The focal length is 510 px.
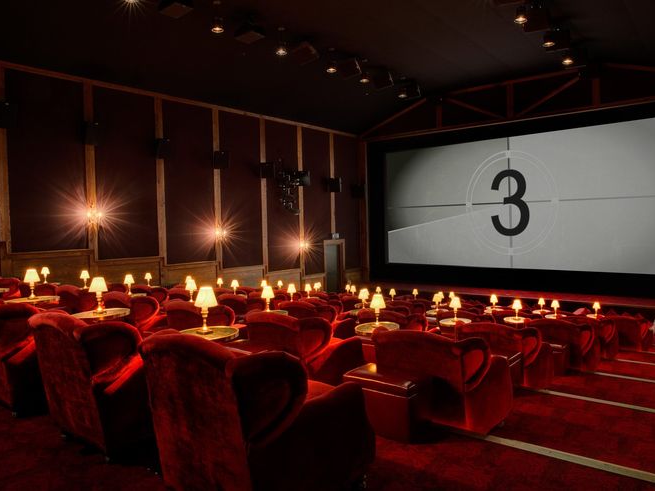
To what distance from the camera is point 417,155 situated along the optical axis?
44.8ft

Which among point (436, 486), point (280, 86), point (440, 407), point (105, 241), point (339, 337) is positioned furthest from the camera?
point (280, 86)

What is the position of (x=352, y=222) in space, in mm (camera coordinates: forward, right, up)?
(14806, 724, 670)

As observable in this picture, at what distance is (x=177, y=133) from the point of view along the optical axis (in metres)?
10.5

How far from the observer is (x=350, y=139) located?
579 inches

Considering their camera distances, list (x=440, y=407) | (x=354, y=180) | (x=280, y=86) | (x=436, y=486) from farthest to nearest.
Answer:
(x=354, y=180) → (x=280, y=86) → (x=440, y=407) → (x=436, y=486)

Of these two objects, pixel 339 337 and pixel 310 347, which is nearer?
pixel 310 347

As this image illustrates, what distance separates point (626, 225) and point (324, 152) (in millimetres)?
7358

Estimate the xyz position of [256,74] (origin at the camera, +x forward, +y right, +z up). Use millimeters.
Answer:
(10270, -1447, 3478)

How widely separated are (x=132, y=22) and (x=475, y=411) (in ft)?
25.2

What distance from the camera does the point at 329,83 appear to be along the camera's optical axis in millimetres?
11334

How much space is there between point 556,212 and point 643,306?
8.85 ft

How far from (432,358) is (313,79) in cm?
915

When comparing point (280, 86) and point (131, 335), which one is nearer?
point (131, 335)

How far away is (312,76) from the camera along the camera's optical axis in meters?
10.9

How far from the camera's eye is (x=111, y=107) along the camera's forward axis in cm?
942

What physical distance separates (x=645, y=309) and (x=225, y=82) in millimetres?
9332

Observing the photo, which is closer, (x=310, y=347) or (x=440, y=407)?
(x=440, y=407)

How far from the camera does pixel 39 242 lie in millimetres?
8396

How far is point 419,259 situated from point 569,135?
4.71 metres

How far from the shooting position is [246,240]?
11.8m

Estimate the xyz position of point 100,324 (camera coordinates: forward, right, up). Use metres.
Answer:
(2.46, -1.11, -0.39)

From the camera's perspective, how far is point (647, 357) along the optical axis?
6.15m
